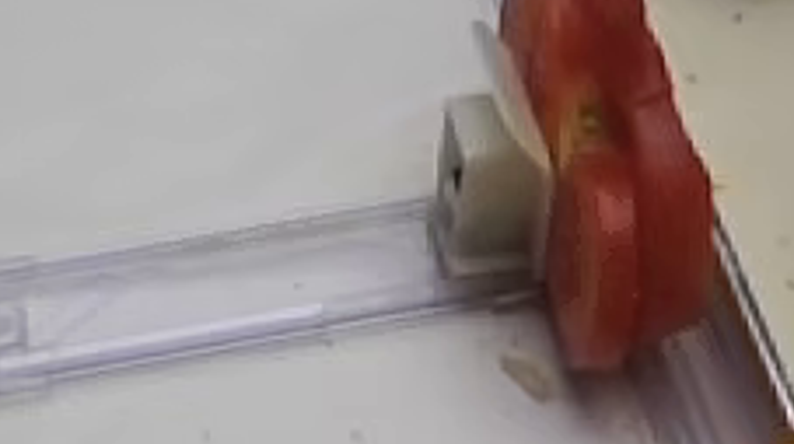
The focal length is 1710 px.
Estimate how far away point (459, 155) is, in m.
0.377
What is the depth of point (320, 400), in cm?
39.1
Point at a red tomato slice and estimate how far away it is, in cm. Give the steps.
Position in the image: (596, 204)
Opposite edges: (592, 152), (592, 372)
Size in pixels = 372 - 152 = 220 px
Actual size ≈ 4.6 cm
Distance from the camera = focal length · actual size / size in pixels = 1710 · 4.6 / 220 = 35.8 cm
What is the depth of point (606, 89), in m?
0.361
